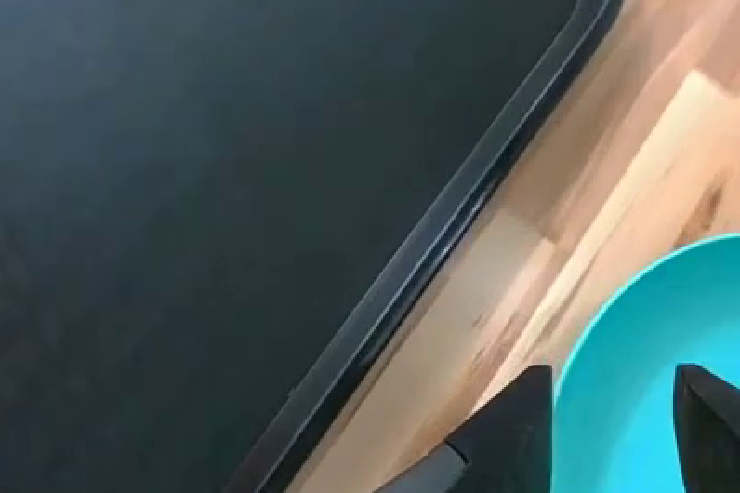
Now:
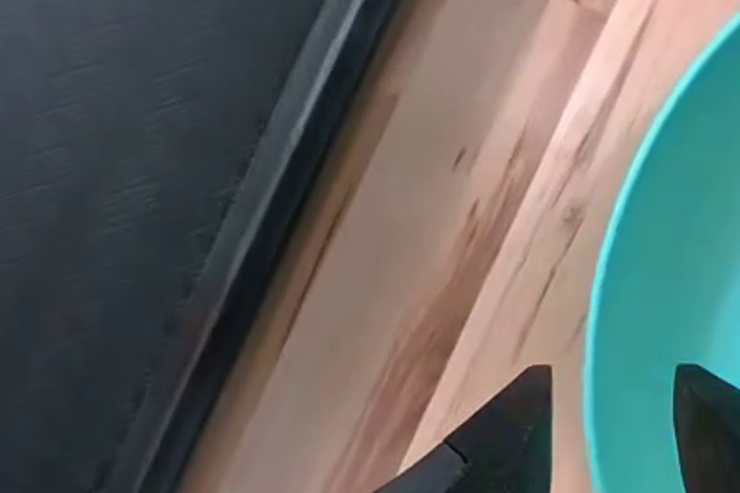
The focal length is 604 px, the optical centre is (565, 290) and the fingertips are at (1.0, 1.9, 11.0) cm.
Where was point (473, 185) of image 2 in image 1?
[480, 340]
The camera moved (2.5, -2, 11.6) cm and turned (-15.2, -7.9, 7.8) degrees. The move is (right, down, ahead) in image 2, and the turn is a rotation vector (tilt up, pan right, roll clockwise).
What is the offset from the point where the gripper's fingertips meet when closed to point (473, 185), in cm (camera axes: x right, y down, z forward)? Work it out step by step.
In image 1: (480, 340)
Lens distortion: small
With the camera's turn undone = (480, 340) rotated by (15.2, 7.9, -7.8) degrees = (560, 184)
Disparity in x = 560 − 473 = 87 px
Pixels from centre = 560 − 565 = -5 px
Depth = (focal length × move right − pixels from centre × move ahead) ÷ disparity = (604 × 2.5 − (-5) × 11.6) ÷ 87 = (1510 − (-58)) ÷ 87 = 1568 ÷ 87 = 18.0 cm
Right of the camera = (x − centre x) × depth ÷ focal length = (473 − 565) × 18.0 ÷ 604 = -2.7 cm
Down from the camera = (y − centre y) × depth ÷ focal length = (185 − 290) × 18.0 ÷ 604 = -3.1 cm
Offset = (right, down, depth) − fingertips = (-2.7, -3.1, 18.0) − (1.0, 1.9, 11.0) = (-3.7, -5.0, 7.0) cm
Between the fingers? no
